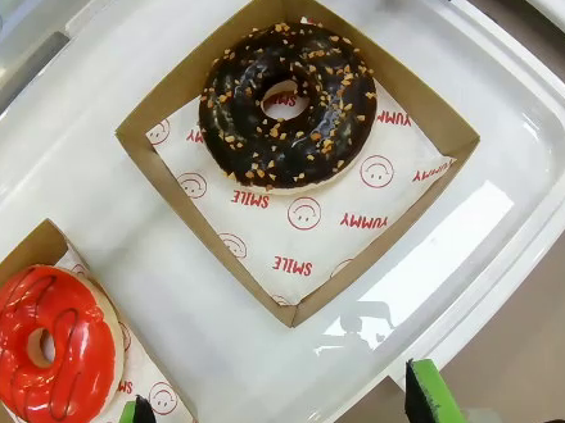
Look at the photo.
Which is further into the scene, the spot at pixel 525,8 or the spot at pixel 99,315?

the spot at pixel 525,8

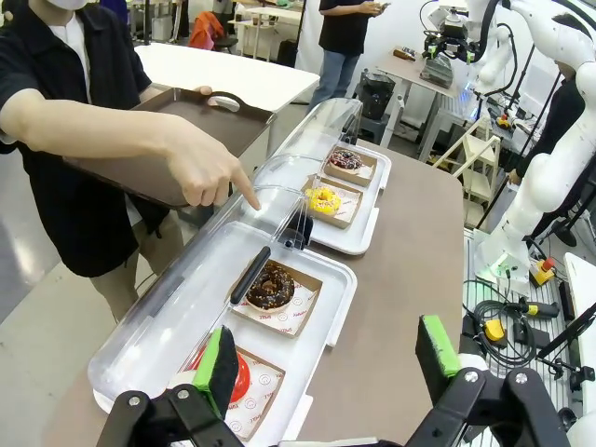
Which is further into the scene, the spot at pixel 302,244 or the spot at pixel 447,412?

the spot at pixel 302,244

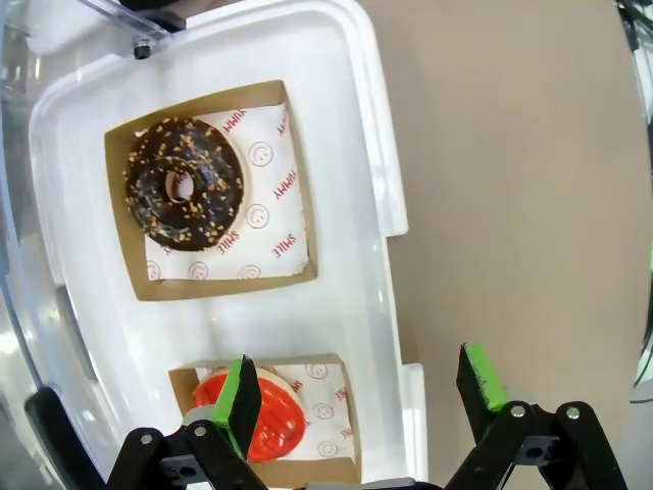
Which is further into the scene, the spot at pixel 498,258 or the spot at pixel 308,32?

the spot at pixel 498,258

